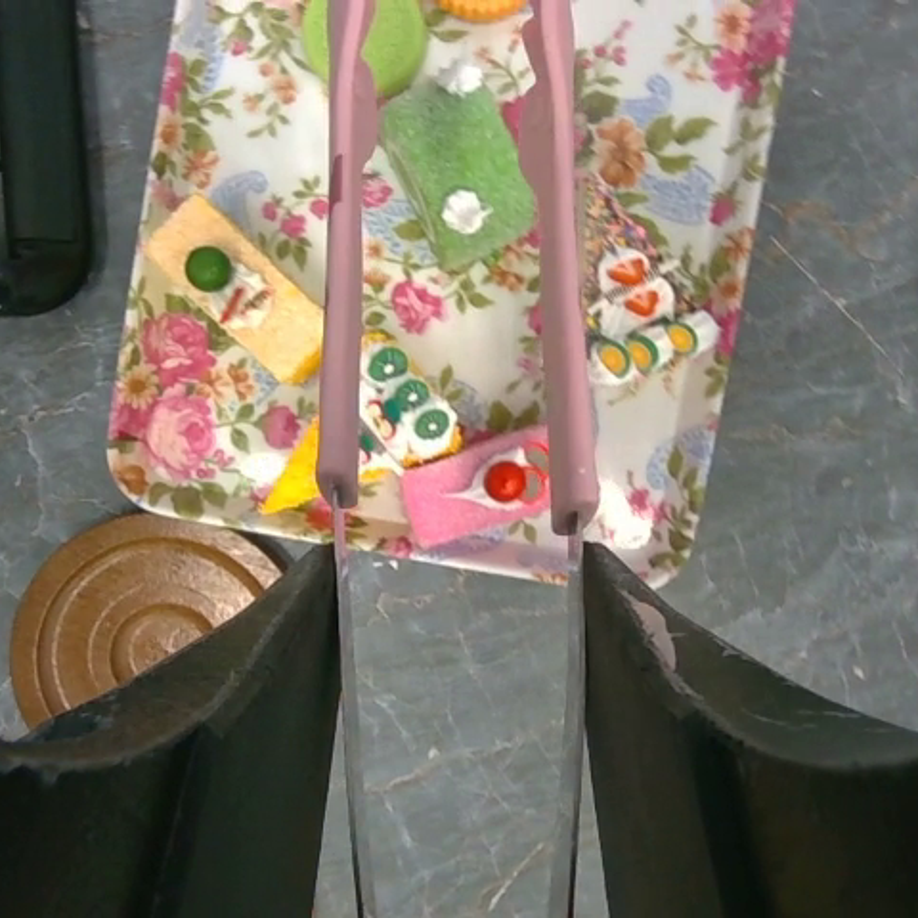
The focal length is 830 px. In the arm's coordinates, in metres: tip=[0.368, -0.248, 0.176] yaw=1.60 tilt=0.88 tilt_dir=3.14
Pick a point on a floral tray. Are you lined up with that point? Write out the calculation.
Floral tray: at (679, 56)
Spot straight below the gripper: (449, 517)
Gap right in the image: about 0.086 m
Gap up in the image: about 0.168 m
Image right, in the arm's axes = (cos(yaw), sin(yaw)) = (cos(1.60), sin(1.60)) = (-0.029, 1.000)
Image up, in the arm's axes = (-sin(yaw), cos(yaw)) = (-1.000, -0.029)
Move = gap right * image right + gap up * image up = 0.086 * (-0.029, 1.000) + 0.168 * (-1.000, -0.029) = (-0.170, 0.081) m
Target = tip + move = (0.368, -0.248) + (-0.170, 0.081) = (0.198, -0.167) m
Length of the move = sqrt((-0.170)^2 + 0.081^2) = 0.188 m
Lined up (within 0.02 m)? 0.188 >= 0.02, so no
